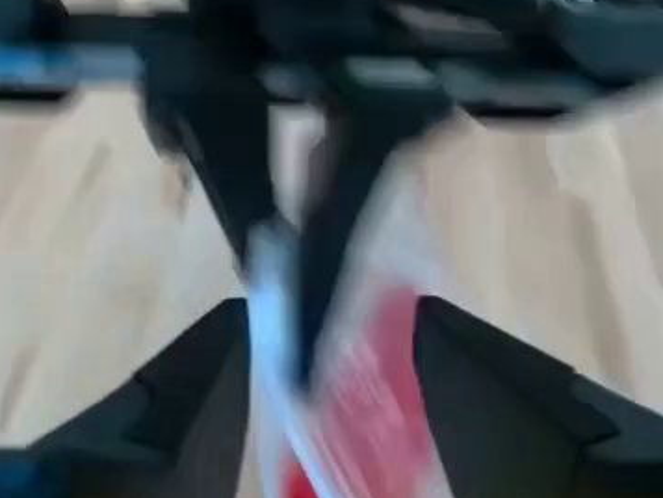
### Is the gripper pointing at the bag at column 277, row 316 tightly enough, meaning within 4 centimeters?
yes

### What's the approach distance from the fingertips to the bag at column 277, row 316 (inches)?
The axial distance from the jaws to the bag at column 277, row 316 is 1.3 inches.

